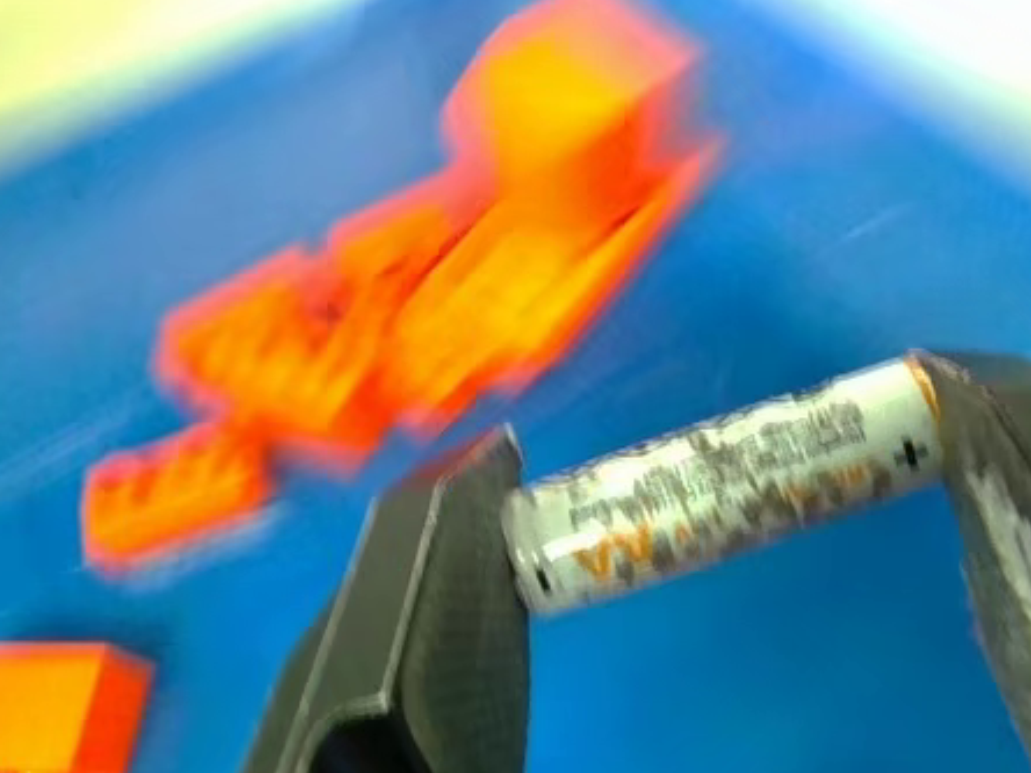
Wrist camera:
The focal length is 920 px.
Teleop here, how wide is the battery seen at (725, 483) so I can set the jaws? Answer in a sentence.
A grasp on the battery seen at (725, 483) requires a jaw opening of about 0.5 in.
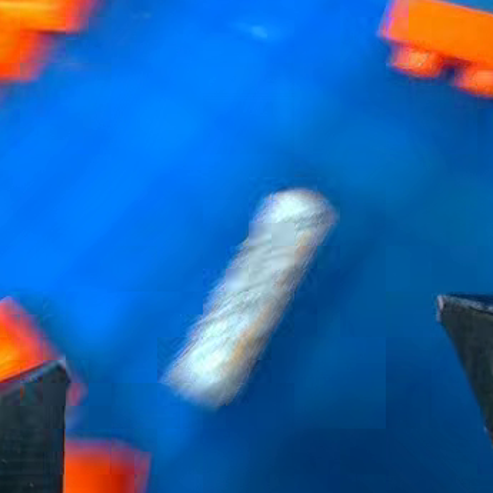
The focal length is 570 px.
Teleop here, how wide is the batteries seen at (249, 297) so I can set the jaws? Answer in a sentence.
A grasp on the batteries seen at (249, 297) requires a jaw opening of about 0.8 in.
